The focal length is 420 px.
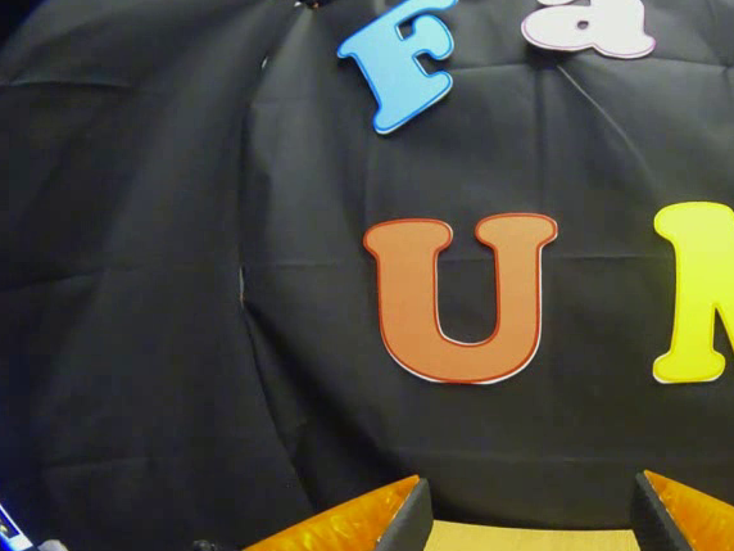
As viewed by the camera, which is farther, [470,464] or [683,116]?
[470,464]

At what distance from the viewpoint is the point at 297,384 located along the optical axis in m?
0.498

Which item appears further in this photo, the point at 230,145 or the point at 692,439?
the point at 230,145

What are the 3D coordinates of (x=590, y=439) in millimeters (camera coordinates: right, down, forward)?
(228, 204, 358)

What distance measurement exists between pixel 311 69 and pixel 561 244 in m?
0.349

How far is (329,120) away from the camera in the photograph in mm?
408

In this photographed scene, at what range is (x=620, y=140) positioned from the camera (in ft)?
1.033

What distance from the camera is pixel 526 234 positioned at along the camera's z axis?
368 millimetres

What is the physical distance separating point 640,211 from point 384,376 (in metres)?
0.338

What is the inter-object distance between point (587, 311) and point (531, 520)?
12.45 inches

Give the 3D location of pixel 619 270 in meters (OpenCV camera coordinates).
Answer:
(0.237, -0.009, 0.337)

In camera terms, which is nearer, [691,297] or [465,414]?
[691,297]

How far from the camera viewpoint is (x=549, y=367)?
1.238 feet

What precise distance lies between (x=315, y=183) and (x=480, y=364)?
10.98 inches

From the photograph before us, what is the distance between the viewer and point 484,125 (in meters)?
0.354

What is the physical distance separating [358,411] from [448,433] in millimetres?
111

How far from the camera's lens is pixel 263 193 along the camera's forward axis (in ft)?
1.495

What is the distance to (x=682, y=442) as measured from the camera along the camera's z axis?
311mm

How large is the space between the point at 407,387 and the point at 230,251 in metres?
0.271

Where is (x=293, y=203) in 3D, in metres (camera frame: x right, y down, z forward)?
(-0.086, -0.088, 0.448)

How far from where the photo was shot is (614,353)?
345mm
